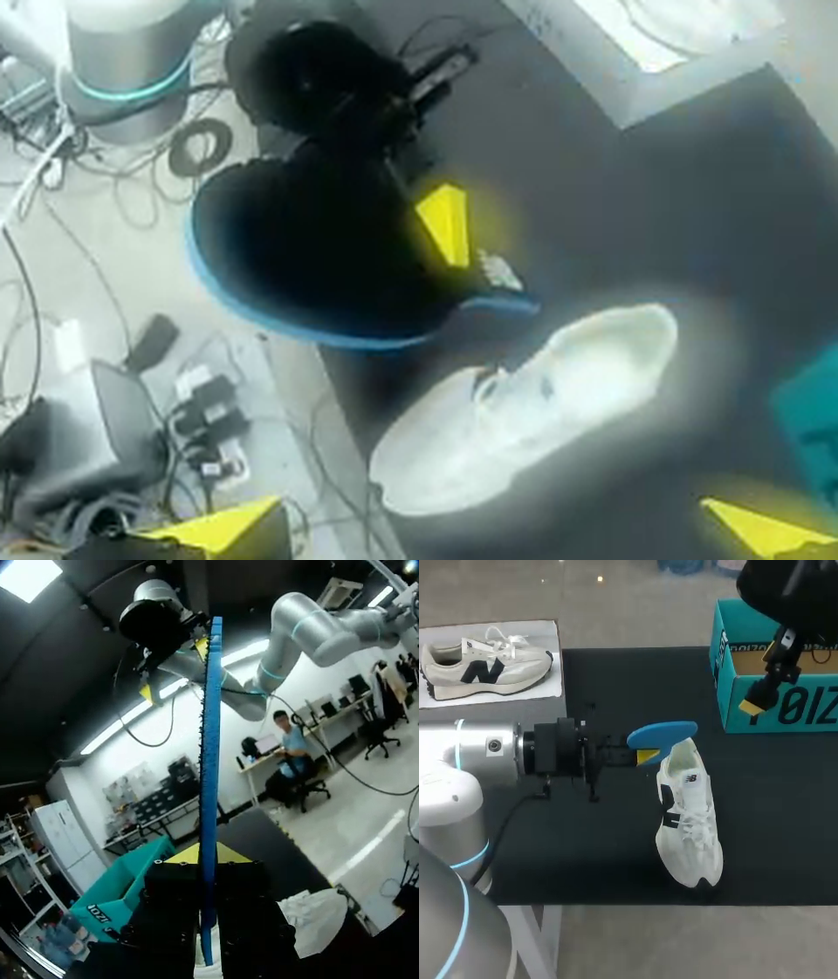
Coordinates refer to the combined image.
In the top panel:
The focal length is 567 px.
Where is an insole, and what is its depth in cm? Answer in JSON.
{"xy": [316, 258], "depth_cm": 19.4}
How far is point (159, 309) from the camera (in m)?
1.28
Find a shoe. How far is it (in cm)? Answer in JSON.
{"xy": [523, 408], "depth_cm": 41.1}
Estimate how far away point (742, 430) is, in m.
0.54
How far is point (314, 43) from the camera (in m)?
0.24
